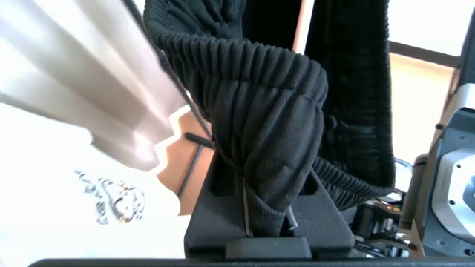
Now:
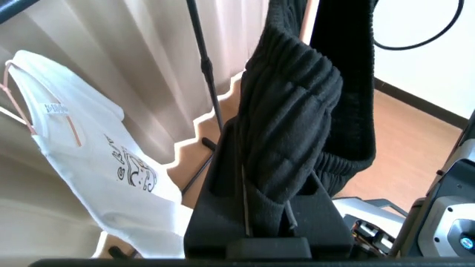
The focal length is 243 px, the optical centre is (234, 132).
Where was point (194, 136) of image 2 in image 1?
[173, 133]
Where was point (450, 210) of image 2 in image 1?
[459, 166]
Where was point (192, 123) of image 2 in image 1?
[169, 121]
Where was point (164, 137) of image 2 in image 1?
[143, 143]
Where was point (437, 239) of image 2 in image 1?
[452, 202]
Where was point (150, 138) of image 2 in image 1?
[127, 149]
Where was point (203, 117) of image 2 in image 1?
[179, 112]
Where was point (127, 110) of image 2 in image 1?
[94, 130]
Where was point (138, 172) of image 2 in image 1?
[122, 197]
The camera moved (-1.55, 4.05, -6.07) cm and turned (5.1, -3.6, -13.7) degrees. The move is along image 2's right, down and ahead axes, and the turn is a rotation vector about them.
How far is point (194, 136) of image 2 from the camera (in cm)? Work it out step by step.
Same point in image 1: (173, 133)
Lens distortion: small
With the camera's turn undone = (173, 133) rotated by (-5.1, 3.6, 13.7) degrees = (188, 142)
Disparity in x = 188 - 194 = -6 px, too small to triangulate
Depth by eye ≈ 156.7 cm
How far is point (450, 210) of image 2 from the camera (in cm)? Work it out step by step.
Same point in image 1: (459, 166)
Lens distortion: small
With the camera's turn undone = (459, 166) rotated by (-5.1, 3.6, 13.7) degrees = (477, 251)
Disparity in y = 251 - 210 = 41 px
Pixels from centre = 251 - 132 = 119 px
Depth = (focal length × move down - pixels from centre × move ahead) / disparity = (243 × 4.05 - 119 × (-6.07)) / 41 = (984.15 - (-722.33)) / 41 = 1706.48 / 41 = 41.6 cm
